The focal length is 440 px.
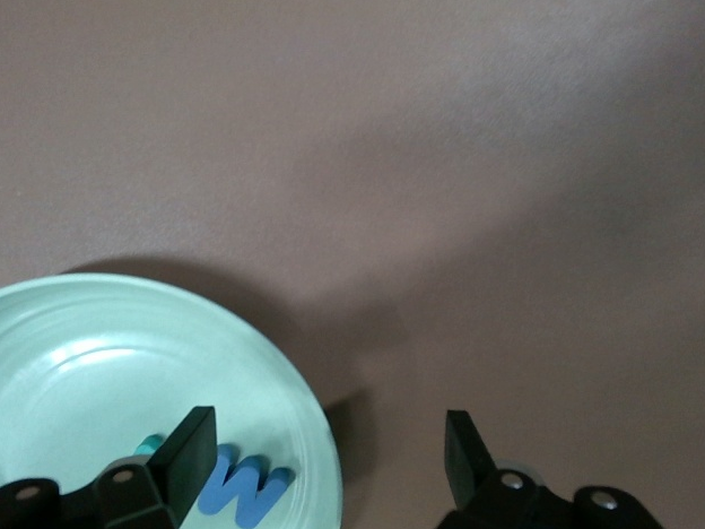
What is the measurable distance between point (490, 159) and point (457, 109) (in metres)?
0.028

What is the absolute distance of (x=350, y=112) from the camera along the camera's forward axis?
0.194 m

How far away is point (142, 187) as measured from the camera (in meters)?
0.194

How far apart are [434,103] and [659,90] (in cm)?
10.6

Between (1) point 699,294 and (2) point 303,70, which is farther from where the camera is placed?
(1) point 699,294

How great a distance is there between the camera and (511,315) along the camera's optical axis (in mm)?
212

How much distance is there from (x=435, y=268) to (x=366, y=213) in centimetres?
4.2

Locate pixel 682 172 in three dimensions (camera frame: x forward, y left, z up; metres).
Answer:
(0.206, -0.158, 0.044)

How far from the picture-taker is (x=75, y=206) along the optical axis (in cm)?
19.4

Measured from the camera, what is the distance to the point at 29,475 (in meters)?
0.207

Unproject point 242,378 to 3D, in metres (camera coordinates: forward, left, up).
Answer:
(0.203, 0.051, -0.053)

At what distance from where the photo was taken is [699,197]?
0.208 m

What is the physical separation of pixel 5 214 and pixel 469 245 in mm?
208

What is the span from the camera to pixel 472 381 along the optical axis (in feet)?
0.706

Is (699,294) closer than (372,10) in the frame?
No

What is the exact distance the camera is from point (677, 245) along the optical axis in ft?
0.692

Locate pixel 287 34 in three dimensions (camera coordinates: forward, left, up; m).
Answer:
(0.188, 0.028, 0.099)

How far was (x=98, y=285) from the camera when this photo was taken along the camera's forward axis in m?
0.177

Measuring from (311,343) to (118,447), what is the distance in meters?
0.104

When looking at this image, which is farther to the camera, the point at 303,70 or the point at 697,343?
the point at 697,343

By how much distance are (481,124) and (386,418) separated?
0.147 meters
